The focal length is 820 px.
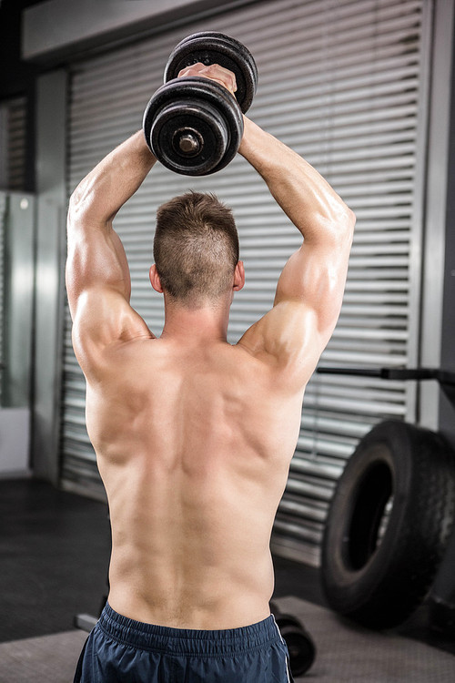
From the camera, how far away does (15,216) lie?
6.04 metres

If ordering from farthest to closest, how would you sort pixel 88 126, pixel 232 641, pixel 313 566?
pixel 88 126, pixel 313 566, pixel 232 641

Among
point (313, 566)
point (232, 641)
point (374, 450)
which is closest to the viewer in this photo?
point (232, 641)

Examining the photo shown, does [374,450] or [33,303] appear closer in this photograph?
[374,450]

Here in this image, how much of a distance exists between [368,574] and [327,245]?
1970 millimetres

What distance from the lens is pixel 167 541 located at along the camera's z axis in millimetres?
1396

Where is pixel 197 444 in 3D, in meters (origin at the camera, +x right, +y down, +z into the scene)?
(-0.05, 0.17, 1.37)

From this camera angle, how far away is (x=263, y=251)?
14.5 ft

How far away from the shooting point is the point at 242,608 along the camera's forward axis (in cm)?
140

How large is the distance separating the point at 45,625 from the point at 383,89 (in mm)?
2750

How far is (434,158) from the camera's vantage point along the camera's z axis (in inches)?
141

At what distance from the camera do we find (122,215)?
5.43m

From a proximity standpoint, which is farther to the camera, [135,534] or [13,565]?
[13,565]

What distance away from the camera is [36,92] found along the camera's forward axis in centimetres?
609

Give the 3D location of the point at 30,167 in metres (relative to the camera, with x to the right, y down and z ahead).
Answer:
(-1.50, -1.33, 6.25)

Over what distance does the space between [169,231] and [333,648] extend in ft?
6.53

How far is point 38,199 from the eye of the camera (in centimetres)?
613

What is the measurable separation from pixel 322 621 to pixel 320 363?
1.42 meters

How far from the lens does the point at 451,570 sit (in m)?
3.00

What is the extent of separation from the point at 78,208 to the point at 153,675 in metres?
0.83

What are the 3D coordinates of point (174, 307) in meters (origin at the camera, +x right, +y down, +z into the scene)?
(-0.09, -0.06, 1.44)

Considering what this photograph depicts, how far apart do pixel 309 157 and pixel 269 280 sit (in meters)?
0.68

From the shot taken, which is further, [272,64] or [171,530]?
[272,64]
